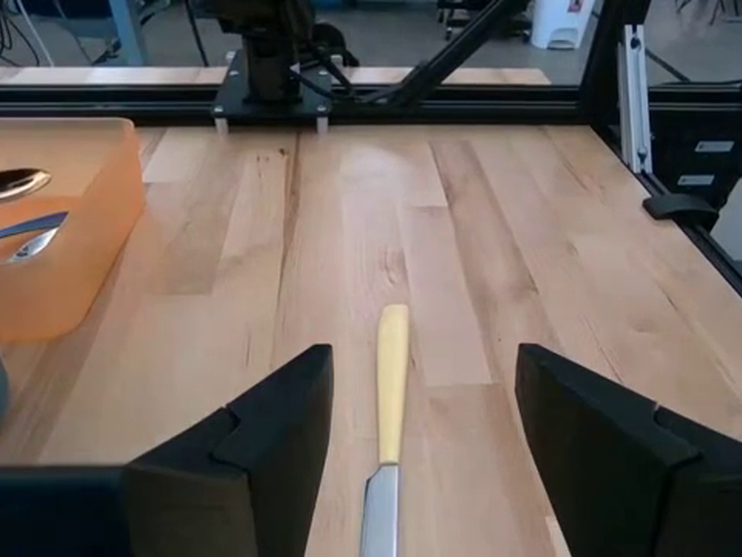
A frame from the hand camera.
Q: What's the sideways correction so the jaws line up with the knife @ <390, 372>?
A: 5 millimeters left
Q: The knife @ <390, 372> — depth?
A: 293 millimeters
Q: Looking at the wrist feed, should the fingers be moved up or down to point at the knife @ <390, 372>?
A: down
